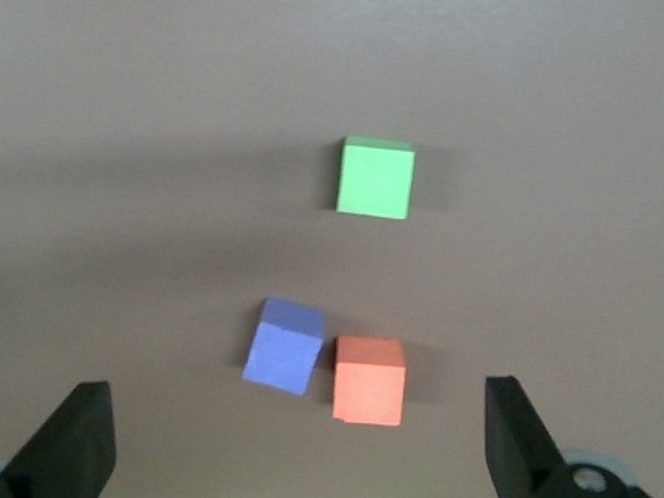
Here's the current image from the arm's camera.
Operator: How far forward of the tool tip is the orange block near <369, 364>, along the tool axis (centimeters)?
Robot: Around 39.7cm to go.
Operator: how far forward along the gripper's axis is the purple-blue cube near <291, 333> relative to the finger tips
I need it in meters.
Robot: Still 0.390m.
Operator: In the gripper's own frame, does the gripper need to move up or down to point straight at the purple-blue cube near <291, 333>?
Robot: Go down.
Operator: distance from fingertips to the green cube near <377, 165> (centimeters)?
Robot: Around 38.7cm, I'd say.
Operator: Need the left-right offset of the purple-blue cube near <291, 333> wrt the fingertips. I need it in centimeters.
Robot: I'd say 3.2cm to the left.
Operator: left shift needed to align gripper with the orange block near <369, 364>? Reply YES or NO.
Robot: NO
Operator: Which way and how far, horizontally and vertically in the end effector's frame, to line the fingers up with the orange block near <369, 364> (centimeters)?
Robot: You'd move 3.9cm to the right and 17.9cm down.
